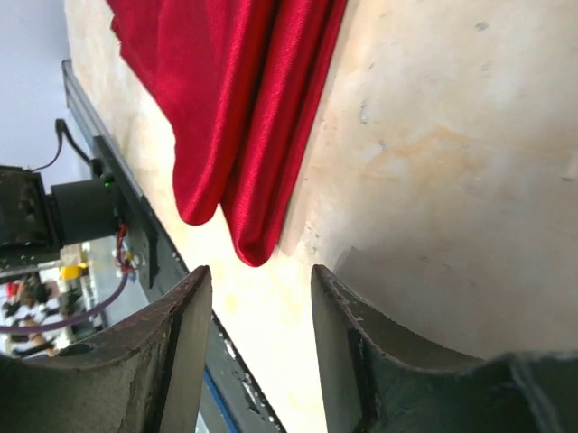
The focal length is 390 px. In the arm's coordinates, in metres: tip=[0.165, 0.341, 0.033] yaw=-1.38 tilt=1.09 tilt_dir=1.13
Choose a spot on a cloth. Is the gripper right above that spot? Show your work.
Cloth: at (228, 58)
Where the gripper would land: (309, 259)
Offset right in the picture ≈ -0.025 m
Offset up in the picture ≈ 0.077 m
Picture right, in the arm's axes = (cos(yaw), sin(yaw)) = (cos(-1.38), sin(-1.38)) = (0.190, -0.982)
Picture up, in the arm's axes = (-sin(yaw), cos(yaw)) = (0.982, 0.190)
Move = offset right × picture right + offset up × picture up = -0.025 × (0.190, -0.982) + 0.077 × (0.982, 0.190) = (0.071, 0.039) m
Goal = tip + move = (0.165, 0.341) + (0.071, 0.039) = (0.236, 0.380) m
Length of the move = √(0.071² + 0.039²) = 0.081 m
Lined up (within 0.02 m)? 0.081 ≥ 0.02, so no
